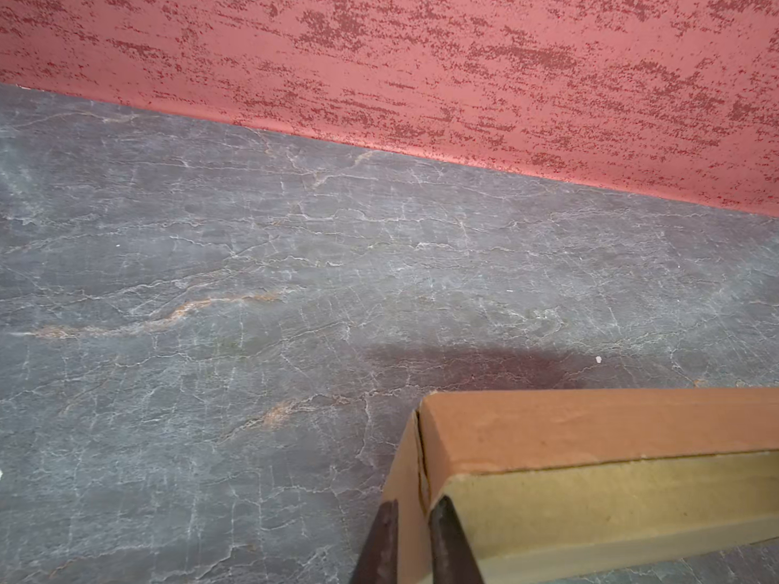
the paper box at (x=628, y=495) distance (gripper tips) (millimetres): 59
